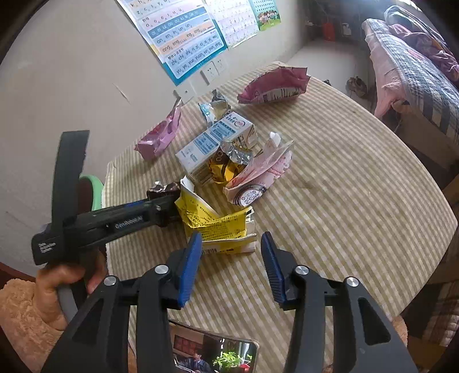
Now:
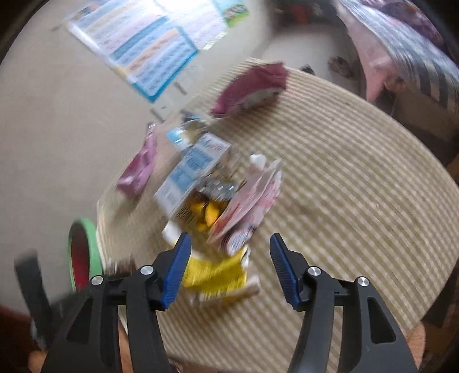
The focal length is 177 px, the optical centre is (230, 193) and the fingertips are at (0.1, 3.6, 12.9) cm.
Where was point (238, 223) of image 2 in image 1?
[252, 182]
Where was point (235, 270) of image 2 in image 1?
[238, 224]
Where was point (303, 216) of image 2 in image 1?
[306, 190]
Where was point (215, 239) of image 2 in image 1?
[231, 191]
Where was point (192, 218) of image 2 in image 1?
[209, 178]
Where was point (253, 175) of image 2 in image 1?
[269, 148]
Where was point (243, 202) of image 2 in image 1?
[258, 168]
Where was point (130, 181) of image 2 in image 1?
[151, 143]
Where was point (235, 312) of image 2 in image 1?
[232, 269]
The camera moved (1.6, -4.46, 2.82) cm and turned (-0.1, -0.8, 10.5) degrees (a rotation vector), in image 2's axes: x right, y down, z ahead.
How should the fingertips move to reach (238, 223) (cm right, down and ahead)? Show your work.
In image 1: (252, 182)
Lens distortion: small
With the camera's turn undone = (252, 182) rotated by (0.1, 0.8, -10.5) degrees = (252, 178)
Disparity in y = 178 - 223 = -45 px
Pixels from centre = 178 - 193 = -15 px
Depth = (focal length × move down - pixels from centre × move ahead) / disparity = (177 × (-4.46) - (-15) × 2.82) / (-45) = (-789.42 - (-42.3)) / (-45) = -747.12 / (-45) = 16.6 cm
Right of the camera = (x - centre x) × depth / focal length = (238 - 230) × 16.6 / 177 = 0.8 cm
Down from the camera = (y - centre y) × depth / focal length = (223 - 193) × 16.6 / 177 = 2.8 cm
From the fingertips = (right, down, depth) - fingertips = (0.8, 2.8, 16.6) - (0.1, 3.6, 12.9) = (0.7, -0.8, 3.7) cm
Would closing now pinch that exact spot? no
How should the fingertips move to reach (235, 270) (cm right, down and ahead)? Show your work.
In image 1: (238, 224)
Lens distortion: too large to triangulate
Estimated depth ≈ 14.6 cm
Right of the camera ≈ 0.4 cm
Down from the camera ≈ 6.8 cm
From the fingertips = (right, down, depth) - fingertips = (0.4, 6.8, 14.6) - (0.1, 3.6, 12.9) = (0.3, 3.2, 1.7) cm
Would closing now pinch that exact spot? no
